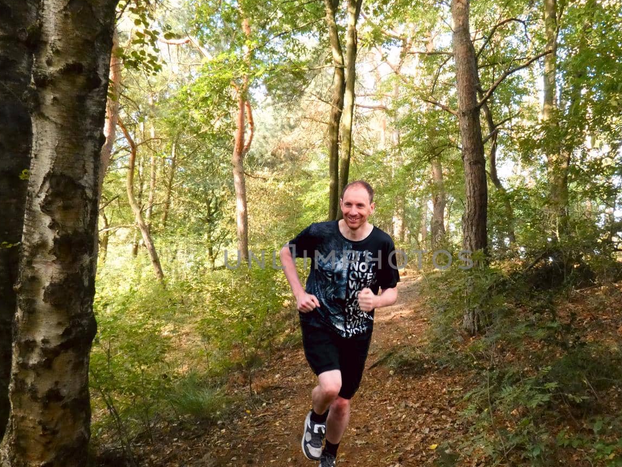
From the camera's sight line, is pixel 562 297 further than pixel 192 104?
No

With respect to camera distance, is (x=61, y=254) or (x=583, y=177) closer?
(x=61, y=254)

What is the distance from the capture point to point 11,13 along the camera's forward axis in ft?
11.9

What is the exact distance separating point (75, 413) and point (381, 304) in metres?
2.49

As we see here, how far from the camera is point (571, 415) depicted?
306cm

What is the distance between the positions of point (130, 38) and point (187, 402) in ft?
34.1

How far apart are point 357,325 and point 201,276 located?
810 cm

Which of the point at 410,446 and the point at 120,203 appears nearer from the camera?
the point at 410,446

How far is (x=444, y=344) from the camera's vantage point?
5866mm

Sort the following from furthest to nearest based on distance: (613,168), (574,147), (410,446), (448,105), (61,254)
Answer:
(448,105) → (574,147) → (613,168) → (410,446) → (61,254)

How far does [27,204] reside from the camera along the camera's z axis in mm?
3091

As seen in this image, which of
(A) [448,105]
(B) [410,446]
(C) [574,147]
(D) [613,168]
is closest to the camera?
(B) [410,446]

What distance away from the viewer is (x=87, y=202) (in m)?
3.21

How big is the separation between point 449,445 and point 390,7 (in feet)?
30.4

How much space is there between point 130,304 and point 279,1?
737 centimetres

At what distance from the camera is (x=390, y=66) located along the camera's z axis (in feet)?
57.5

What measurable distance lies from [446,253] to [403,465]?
22.1ft

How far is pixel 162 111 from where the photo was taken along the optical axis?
16.0 metres

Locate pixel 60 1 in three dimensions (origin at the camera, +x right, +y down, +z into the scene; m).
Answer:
(-1.67, -1.55, 3.01)

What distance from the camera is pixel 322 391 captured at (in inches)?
113

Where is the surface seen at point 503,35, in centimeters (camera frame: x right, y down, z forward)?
(484, -490, 1007)

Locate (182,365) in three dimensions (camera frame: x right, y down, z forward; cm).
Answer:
(-231, 242, 751)

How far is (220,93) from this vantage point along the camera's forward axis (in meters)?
8.54
